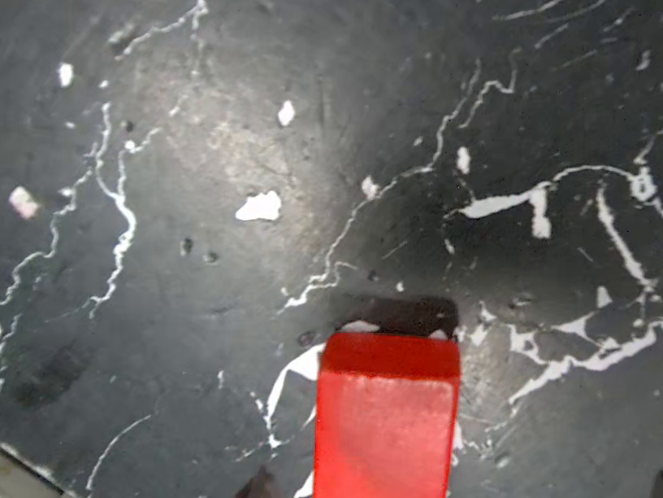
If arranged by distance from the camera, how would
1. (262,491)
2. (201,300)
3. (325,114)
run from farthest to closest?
(201,300), (325,114), (262,491)

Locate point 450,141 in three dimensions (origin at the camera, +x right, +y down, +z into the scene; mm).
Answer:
(25, -21, 110)

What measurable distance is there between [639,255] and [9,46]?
0.443 ft

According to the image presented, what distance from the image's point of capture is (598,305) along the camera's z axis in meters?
0.12

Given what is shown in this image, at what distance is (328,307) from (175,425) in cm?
4.7

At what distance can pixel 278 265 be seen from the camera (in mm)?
128

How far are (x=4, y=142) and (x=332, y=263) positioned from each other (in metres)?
0.07

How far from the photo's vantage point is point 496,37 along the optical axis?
101mm

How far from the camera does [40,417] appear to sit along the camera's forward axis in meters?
0.15

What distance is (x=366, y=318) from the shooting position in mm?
128

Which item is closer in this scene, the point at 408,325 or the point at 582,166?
the point at 582,166

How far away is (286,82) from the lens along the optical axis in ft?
0.37

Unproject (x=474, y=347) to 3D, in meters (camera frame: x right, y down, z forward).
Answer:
(0.034, 0.021, 0.125)

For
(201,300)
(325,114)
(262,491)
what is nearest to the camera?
(262,491)

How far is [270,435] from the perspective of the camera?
0.14m

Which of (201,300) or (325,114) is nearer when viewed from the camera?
(325,114)

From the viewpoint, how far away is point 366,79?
109mm

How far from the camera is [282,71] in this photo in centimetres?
11.3

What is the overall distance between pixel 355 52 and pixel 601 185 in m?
0.06

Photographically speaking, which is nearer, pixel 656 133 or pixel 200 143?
pixel 656 133

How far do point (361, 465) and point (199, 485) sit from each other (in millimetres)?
49

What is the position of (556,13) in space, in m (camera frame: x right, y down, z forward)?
(0.043, -0.043, 0.097)

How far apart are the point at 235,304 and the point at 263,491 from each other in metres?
0.05
